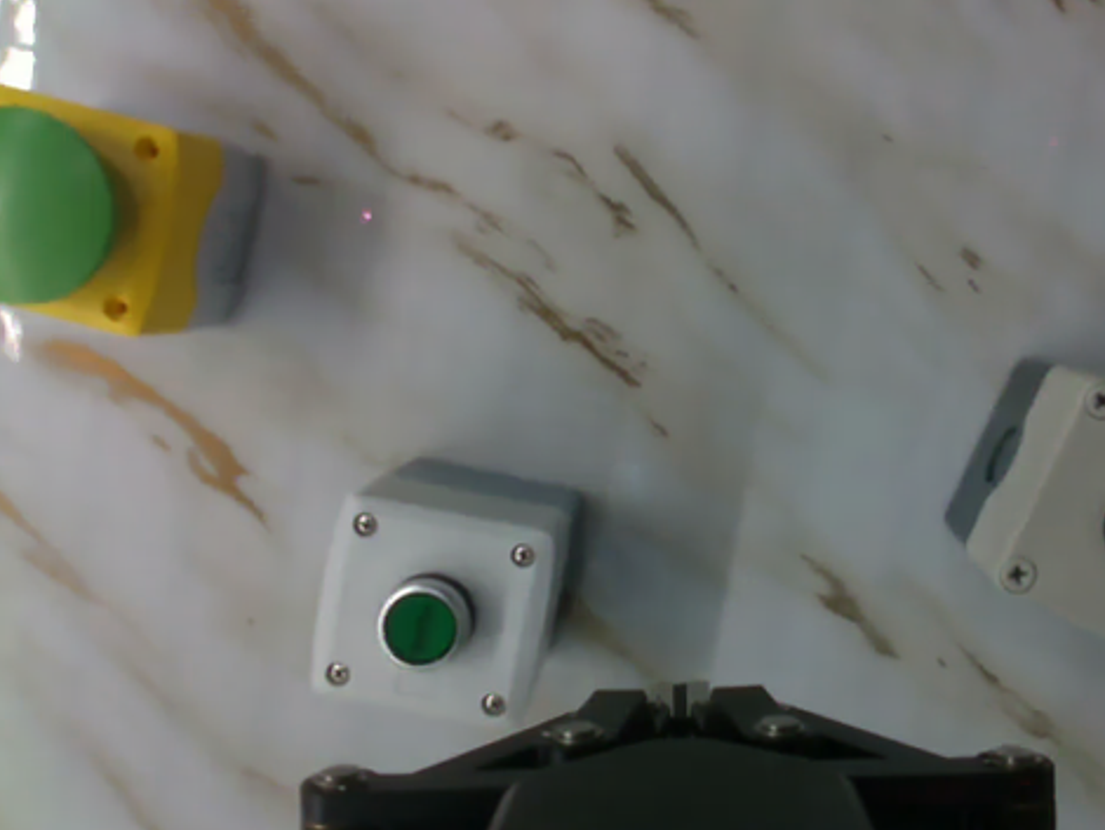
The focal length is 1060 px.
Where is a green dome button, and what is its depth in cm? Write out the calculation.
Position in the image: (24, 184)
Edge pixels: (27, 109), (27, 302)
Apparent span = 302 - 109 = 193 px
Actual span ≈ 5.9 cm
Distance = focal length * actual span / apparent span = 1060 * 5.9 / 193 = 32.4 cm
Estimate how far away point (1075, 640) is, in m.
0.424
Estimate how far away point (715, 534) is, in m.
0.422
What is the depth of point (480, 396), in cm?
41.7
